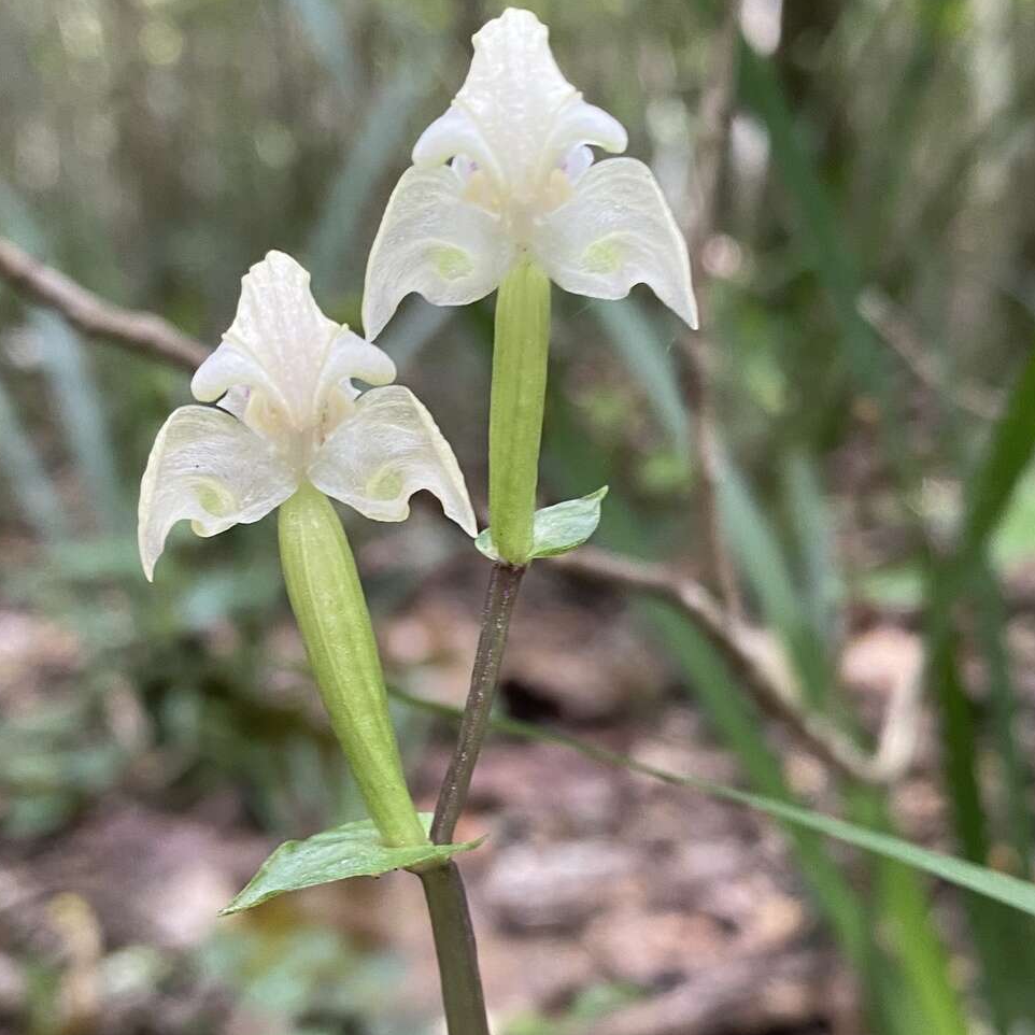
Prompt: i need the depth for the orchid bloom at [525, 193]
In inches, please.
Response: roughly 5.6 inches

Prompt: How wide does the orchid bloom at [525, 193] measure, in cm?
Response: roughly 2.0 centimetres

